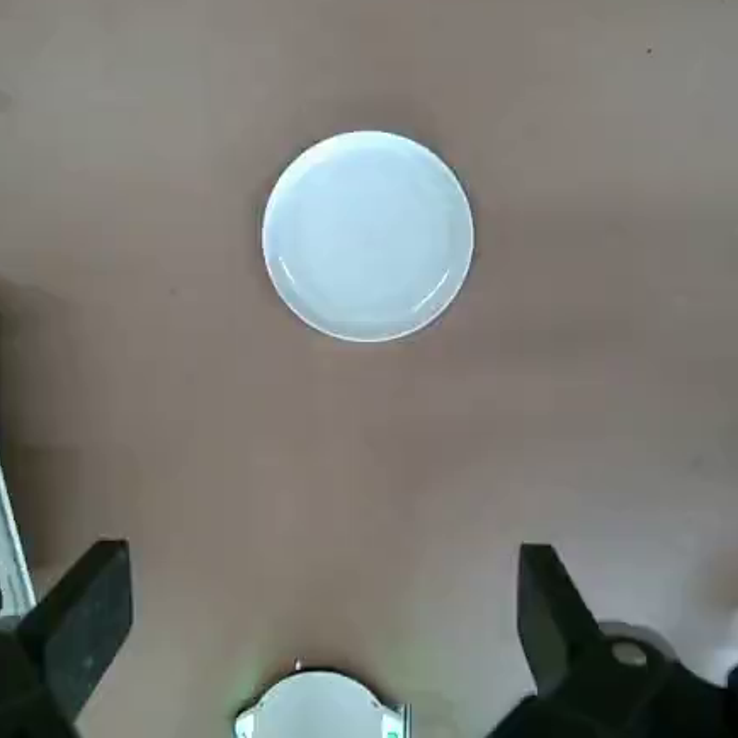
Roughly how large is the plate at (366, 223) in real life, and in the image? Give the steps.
True size ~ 18.5 cm
Edge pixels: (262, 236), (473, 236)
Size in the image = 473 - 262 = 211 px
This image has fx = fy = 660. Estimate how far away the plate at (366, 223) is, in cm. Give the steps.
Distance from the camera = focal length * true size / size in the image = 660 * 18.5 / 211 = 57.9 cm
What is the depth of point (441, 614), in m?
0.712
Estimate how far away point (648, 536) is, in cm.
68.5
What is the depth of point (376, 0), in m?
0.542
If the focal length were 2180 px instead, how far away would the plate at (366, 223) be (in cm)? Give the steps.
Distance from the camera = focal length * true size / size in the image = 2180 * 18.5 / 211 = 191.1 cm
